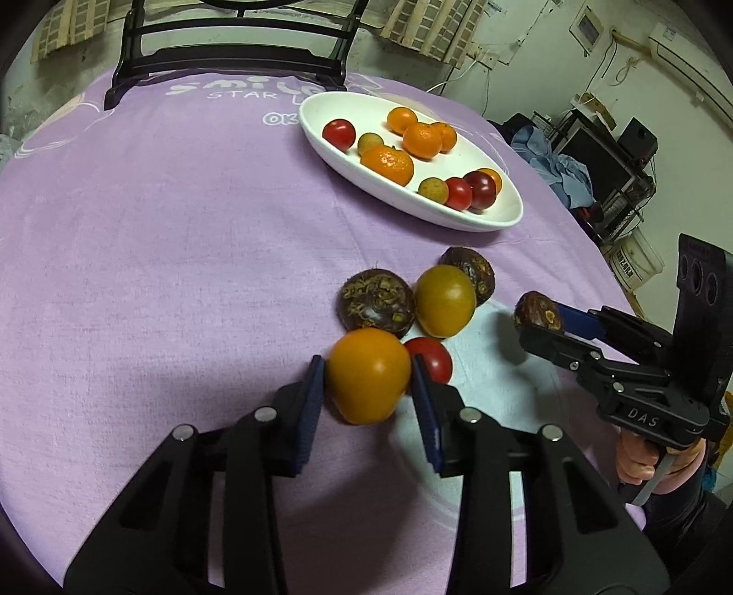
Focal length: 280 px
I'm curious how wide the orange fruit seen at [367, 366] is. Measure in centimeters. A rough figure will do.
3
I need to know which is nearer the camera, the red tomato seen at [439, 362] or the orange fruit seen at [367, 366].
orange fruit
